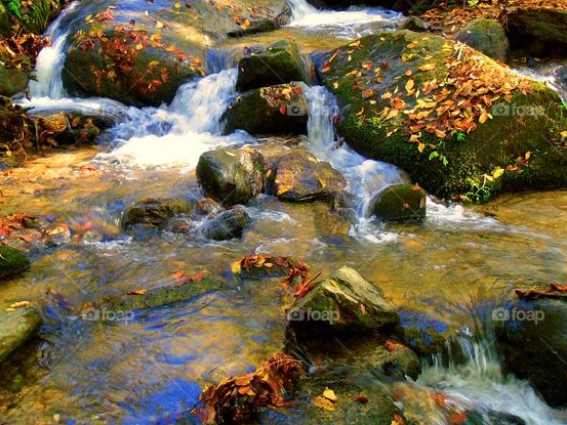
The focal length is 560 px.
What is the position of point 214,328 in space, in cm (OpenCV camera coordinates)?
(-57, 96, 479)

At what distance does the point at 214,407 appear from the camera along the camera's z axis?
151 inches

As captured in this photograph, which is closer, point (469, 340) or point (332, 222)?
point (469, 340)

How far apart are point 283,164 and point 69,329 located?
3.37 m

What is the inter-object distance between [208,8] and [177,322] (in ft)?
24.0

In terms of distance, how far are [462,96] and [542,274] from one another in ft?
9.73

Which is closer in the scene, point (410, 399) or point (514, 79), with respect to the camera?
point (410, 399)

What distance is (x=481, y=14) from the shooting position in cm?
1009

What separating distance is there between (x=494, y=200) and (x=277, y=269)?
305cm

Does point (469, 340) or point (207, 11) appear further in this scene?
point (207, 11)

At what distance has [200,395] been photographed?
4.01 m

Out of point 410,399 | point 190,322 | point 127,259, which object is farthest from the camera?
point 127,259

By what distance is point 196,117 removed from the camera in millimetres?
8767

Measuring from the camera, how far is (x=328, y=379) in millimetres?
4159

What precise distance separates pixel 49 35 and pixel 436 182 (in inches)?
289

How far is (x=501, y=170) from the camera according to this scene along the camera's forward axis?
6913mm

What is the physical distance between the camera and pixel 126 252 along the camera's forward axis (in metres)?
5.91

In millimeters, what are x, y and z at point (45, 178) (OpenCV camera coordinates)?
(-3053, -447, 7222)

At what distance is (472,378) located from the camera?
4645 millimetres

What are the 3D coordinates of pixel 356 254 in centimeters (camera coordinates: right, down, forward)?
(76, 43, 587)

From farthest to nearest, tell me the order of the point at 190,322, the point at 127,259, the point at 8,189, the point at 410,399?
the point at 8,189
the point at 127,259
the point at 190,322
the point at 410,399

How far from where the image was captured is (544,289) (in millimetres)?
4853

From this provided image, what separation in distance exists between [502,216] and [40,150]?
633 centimetres
